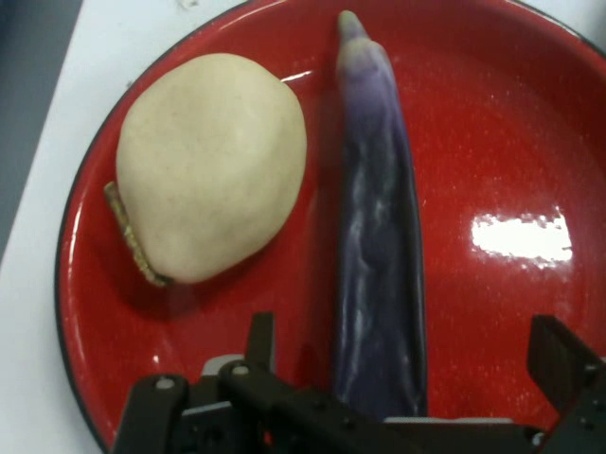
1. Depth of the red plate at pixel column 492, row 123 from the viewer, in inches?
Somewhere near 10.1 inches.
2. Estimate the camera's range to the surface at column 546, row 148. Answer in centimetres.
Roughly 24.5 centimetres.
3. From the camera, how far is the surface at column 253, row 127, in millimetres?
About 201 millimetres.
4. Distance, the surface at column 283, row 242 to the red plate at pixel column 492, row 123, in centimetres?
About 10.7 centimetres apart.
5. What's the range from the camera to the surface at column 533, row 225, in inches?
I'd say 9.5 inches.
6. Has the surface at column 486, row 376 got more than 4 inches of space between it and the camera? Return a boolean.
true
